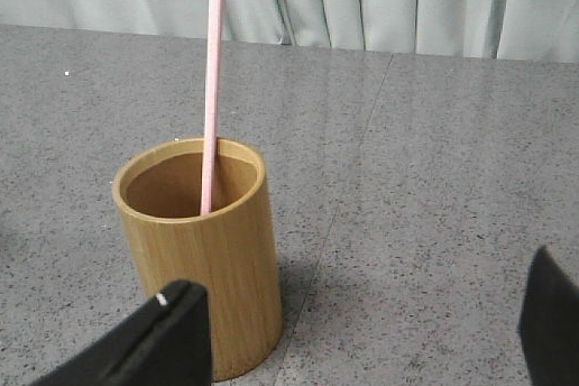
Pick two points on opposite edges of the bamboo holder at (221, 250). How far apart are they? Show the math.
Real size ≈ 14.9 cm
Edges: (176, 142), (250, 369)
Apparent size = √((250 − 176)² + (369 − 142)²) = 239 px
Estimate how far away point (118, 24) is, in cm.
83.3
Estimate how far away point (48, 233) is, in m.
0.464
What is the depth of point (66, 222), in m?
0.475
